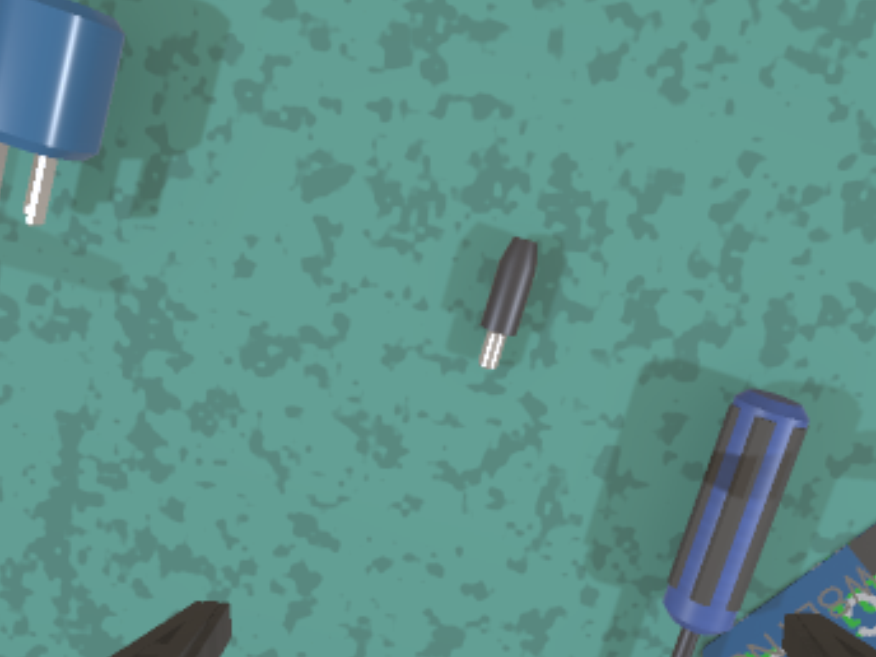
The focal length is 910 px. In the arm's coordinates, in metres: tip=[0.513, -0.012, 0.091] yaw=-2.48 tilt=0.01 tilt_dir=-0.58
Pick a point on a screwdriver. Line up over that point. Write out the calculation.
Screwdriver: pixel (719, 553)
Spot straight below the gripper: (502, 455)
Error right in the image ≈ 0.060 m
Error up in the image ≈ -0.021 m
Image right, in the arm's axes = (cos(yaw), sin(yaw)) = (cos(-2.48), sin(-2.48)) = (-0.789, -0.614)
Image up, in the arm's axes = (-sin(yaw), cos(yaw)) = (0.614, -0.789)
Move = error right × image right + error up × image up = 0.060 × (-0.789, -0.614) + (-0.021) × (0.614, -0.789) = (-0.060, -0.020) m
Target = tip + move = (0.513, -0.012) + (-0.060, -0.020) = (0.453, -0.032) m
Distance to move = √((-0.060)² + (-0.020)²) = 0.063 m
Lined up already (within 0.02 m)? 0.063 ≥ 0.02, so no
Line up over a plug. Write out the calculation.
Plug: pixel (508, 299)
Spot straight below the gripper: (502, 455)
Error right in the image ≈ 0.001 m
Error up in the image ≈ 0.046 m
Image right, in the arm's axes = (cos(yaw), sin(yaw)) = (cos(-2.48), sin(-2.48)) = (-0.789, -0.614)
Image up, in the arm's axes = (-sin(yaw), cos(yaw)) = (0.614, -0.789)
Move = error right × image right + error up × image up = 0.001 × (-0.789, -0.614) + 0.046 × (0.614, -0.789) = (0.027, -0.037) m
Target = tip + move = (0.513, -0.012) + (0.027, -0.037) = (0.540, -0.049) m
Distance to move = √(0.027² + (-0.037)²) = 0.046 m
Lined up already (within 0.02 m)? 0.046 ≥ 0.02, so no
